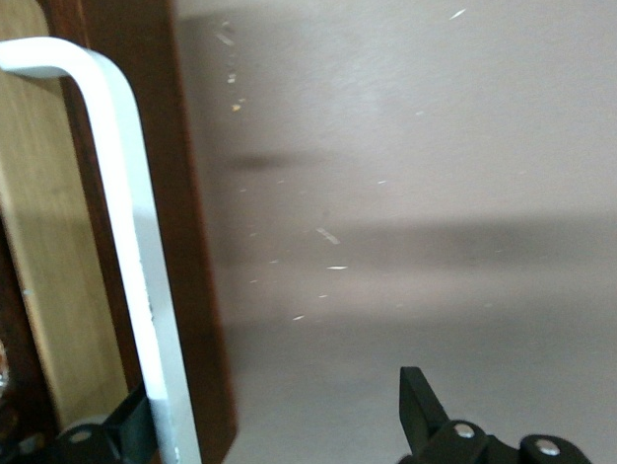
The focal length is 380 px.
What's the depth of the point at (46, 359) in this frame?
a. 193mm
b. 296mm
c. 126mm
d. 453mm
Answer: c. 126mm
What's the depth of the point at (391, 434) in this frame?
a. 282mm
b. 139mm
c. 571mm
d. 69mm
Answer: a. 282mm
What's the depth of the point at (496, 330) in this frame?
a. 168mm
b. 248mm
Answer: b. 248mm
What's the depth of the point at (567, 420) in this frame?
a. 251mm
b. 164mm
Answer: a. 251mm
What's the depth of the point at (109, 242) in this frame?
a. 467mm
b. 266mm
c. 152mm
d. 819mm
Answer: c. 152mm
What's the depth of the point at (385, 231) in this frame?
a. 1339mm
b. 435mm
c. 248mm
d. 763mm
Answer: c. 248mm
